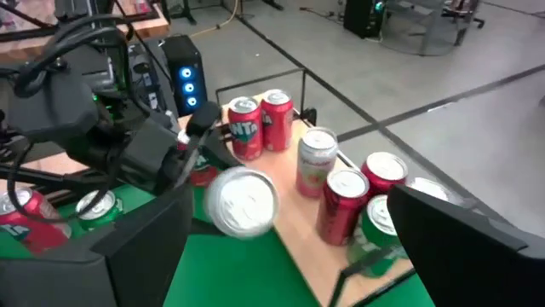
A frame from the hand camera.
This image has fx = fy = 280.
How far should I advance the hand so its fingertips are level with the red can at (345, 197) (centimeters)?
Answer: 22.0
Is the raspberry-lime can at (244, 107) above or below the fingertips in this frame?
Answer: above
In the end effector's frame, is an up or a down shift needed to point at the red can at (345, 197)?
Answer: down
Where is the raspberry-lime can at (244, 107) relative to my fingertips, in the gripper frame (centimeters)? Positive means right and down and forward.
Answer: [-5.8, 5.0, 41.3]
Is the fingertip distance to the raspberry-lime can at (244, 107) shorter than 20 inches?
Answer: yes
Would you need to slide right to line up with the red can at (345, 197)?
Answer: yes
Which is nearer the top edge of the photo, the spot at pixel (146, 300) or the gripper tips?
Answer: the gripper tips
